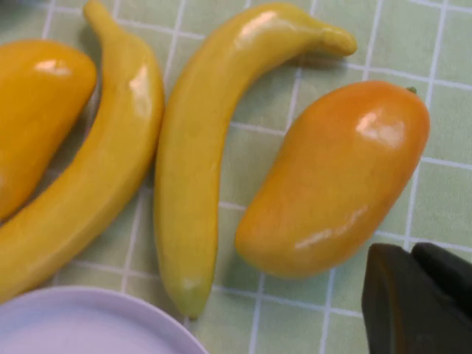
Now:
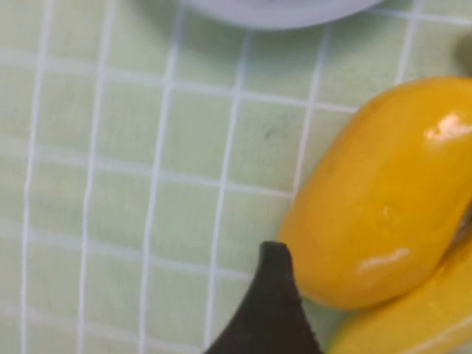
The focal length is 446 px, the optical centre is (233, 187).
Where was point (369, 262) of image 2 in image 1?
out of view
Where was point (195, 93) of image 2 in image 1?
out of view
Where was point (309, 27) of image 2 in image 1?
out of view
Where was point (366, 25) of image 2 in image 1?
[16, 11]
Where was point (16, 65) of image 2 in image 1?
out of view
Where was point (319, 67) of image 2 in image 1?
out of view
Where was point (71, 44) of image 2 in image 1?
out of view
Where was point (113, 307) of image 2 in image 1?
out of view
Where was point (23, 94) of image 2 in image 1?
out of view
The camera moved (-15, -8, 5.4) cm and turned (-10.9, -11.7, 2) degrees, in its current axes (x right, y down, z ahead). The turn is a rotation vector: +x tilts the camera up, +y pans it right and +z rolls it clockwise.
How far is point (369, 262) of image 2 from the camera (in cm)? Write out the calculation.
Match in image 1: out of view, so can't triangulate
Depth ≈ 18.5 cm
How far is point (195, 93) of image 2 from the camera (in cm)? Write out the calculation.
Match in image 1: out of view, so can't triangulate
Depth ≈ 24.7 cm
